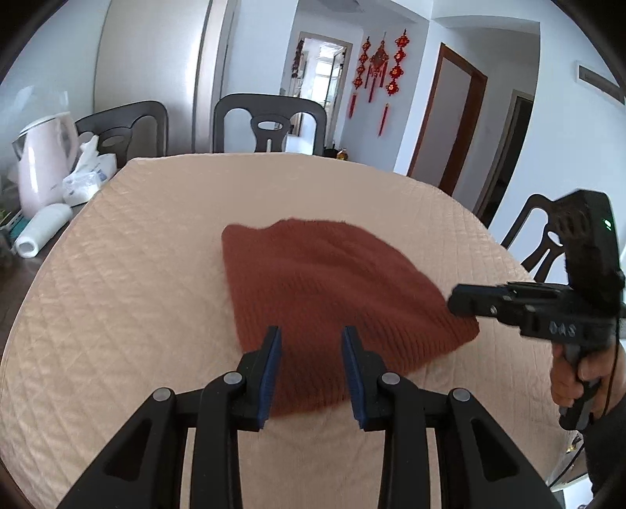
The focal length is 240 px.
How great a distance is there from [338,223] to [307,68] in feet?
11.506

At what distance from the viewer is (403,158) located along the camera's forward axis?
211.6cm

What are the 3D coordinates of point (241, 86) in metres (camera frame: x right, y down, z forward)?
(-0.513, -1.380, 1.390)

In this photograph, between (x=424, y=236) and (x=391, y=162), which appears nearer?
(x=424, y=236)

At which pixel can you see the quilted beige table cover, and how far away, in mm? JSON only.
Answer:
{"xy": [128, 298], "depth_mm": 179}

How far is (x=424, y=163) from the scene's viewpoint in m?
2.357

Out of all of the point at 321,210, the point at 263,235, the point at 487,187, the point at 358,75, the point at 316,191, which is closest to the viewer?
the point at 263,235

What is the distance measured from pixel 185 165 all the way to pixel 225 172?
118mm

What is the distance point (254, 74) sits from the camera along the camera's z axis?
53.09 inches

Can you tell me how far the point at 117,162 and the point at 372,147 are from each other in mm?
2579

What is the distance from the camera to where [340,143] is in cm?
315.8

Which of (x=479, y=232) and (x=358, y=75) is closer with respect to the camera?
(x=479, y=232)

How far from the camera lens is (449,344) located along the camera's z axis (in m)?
0.161

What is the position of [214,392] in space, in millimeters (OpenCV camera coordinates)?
(-31, 40, 67)

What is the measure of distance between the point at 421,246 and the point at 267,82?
72.35 inches

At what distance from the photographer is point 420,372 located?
17.6 cm

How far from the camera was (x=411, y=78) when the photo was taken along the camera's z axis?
5.339ft

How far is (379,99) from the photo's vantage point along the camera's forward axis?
2.163 m
